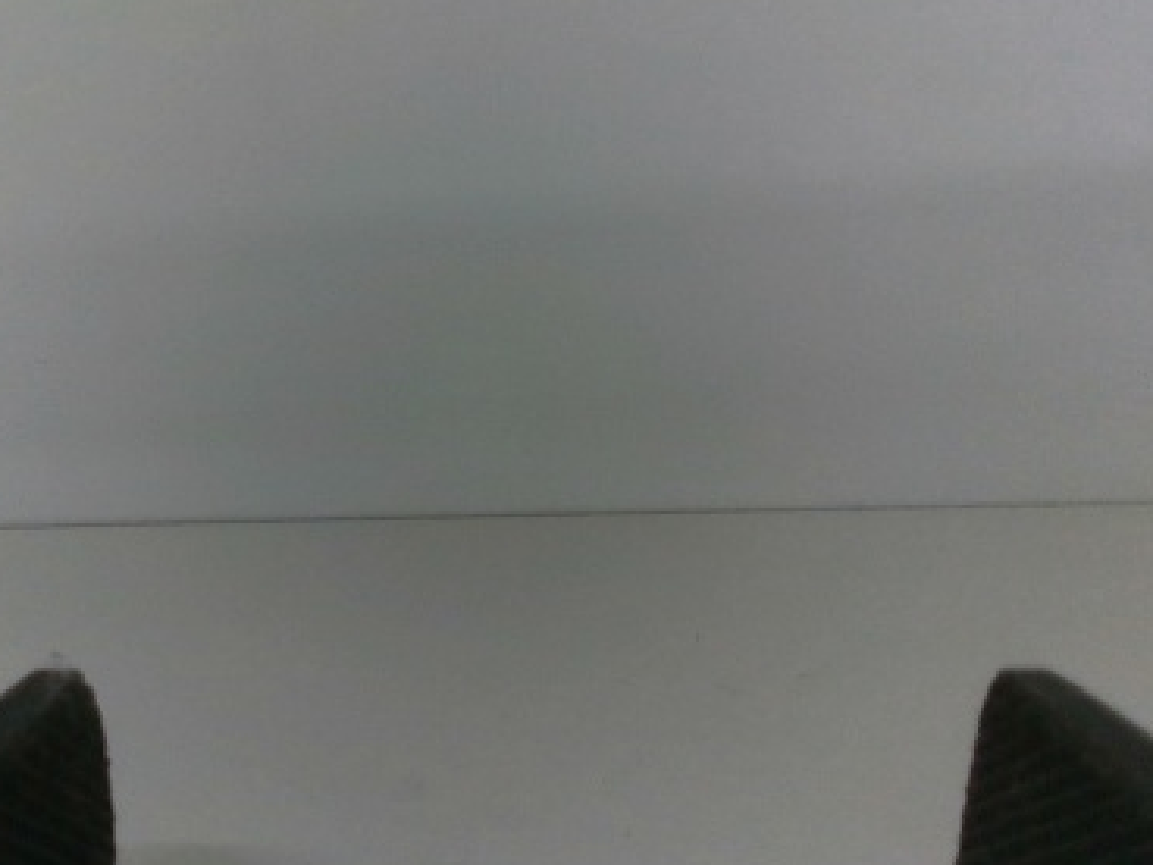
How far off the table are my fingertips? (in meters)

about 0.400 m

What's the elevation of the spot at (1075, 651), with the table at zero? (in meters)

about 0.000 m

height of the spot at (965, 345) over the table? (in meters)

about 0.098 m

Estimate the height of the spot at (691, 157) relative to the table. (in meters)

about 0.192 m

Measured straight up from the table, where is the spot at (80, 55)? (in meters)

about 0.245 m

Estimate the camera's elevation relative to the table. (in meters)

about 0.506 m

